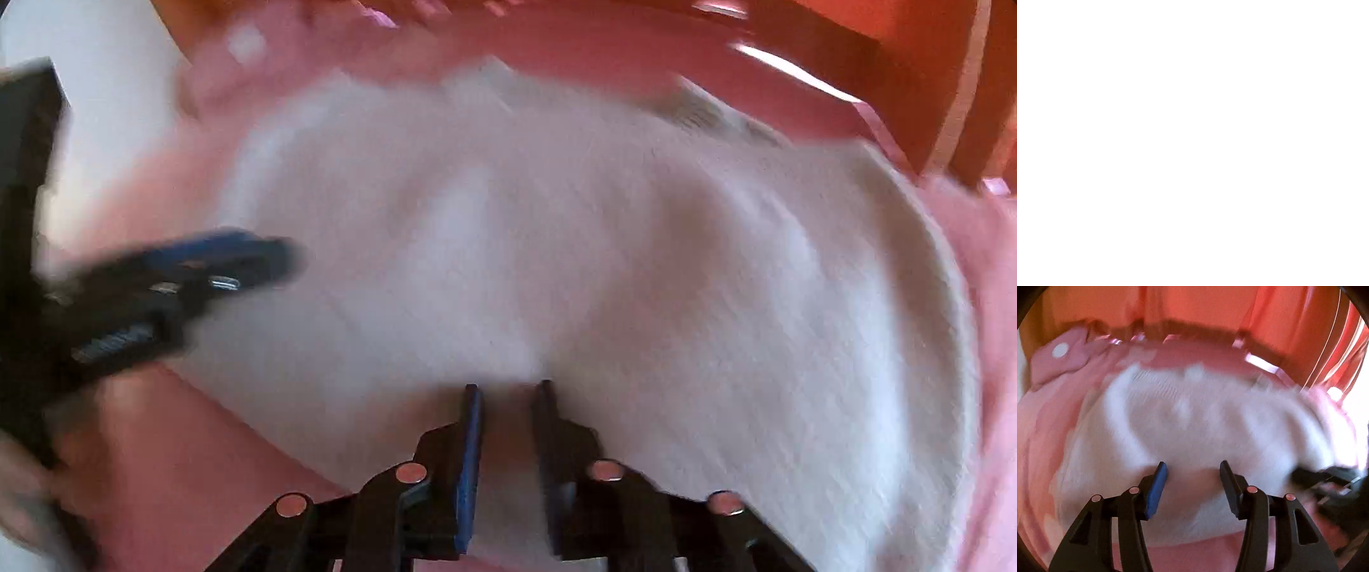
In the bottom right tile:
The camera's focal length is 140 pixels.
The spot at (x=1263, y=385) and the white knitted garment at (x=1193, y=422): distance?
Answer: 22.8 cm
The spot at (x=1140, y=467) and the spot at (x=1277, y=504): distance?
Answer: 13.5 cm
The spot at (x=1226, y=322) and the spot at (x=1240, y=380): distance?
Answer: 23.2 cm
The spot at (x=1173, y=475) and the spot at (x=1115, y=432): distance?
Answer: 9.1 cm
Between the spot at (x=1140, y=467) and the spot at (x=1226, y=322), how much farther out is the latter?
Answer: 18.3 cm
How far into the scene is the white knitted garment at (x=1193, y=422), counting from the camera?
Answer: 18.8 cm
